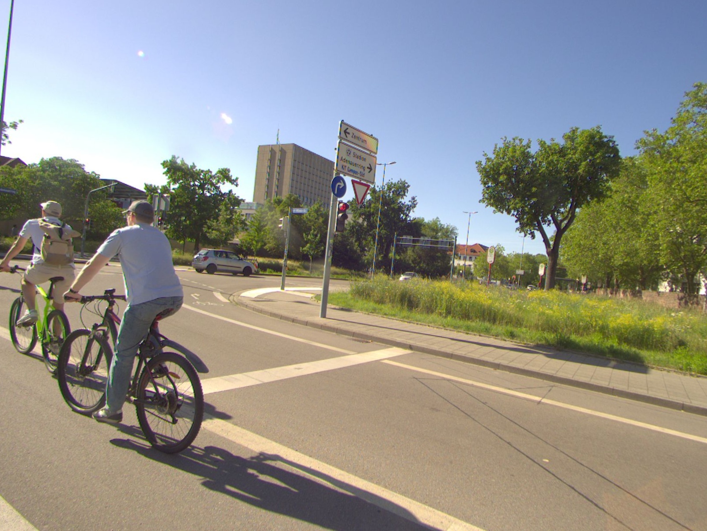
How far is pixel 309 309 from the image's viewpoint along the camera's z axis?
13957 millimetres

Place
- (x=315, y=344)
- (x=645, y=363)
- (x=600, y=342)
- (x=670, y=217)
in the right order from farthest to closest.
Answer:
(x=670, y=217), (x=600, y=342), (x=645, y=363), (x=315, y=344)

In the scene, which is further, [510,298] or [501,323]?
[510,298]

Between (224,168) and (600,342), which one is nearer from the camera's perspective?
(600,342)

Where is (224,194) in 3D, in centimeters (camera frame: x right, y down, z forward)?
(-1630, -865, 5614)

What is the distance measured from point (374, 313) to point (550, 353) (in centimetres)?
545

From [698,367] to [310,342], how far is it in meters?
8.46

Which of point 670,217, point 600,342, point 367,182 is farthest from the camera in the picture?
point 670,217

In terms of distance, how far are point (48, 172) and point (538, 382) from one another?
45959 mm

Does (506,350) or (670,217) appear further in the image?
(670,217)

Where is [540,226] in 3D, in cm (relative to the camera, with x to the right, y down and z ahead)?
(1143, -226, 2619)

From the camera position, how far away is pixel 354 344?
9369 millimetres

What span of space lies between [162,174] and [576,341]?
170 feet

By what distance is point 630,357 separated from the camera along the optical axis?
9861 millimetres

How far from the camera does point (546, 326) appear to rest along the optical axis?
1231 cm

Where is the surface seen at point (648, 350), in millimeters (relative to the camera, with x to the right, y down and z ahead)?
(7637, 2107, 10901)

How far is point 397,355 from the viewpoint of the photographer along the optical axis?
28.6ft

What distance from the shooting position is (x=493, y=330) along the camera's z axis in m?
11.9

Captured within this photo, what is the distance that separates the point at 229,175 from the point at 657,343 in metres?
53.9

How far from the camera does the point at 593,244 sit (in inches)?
1978

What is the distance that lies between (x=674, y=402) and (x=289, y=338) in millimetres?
7069

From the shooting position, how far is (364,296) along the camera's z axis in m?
16.2

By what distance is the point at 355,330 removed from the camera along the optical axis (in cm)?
1067
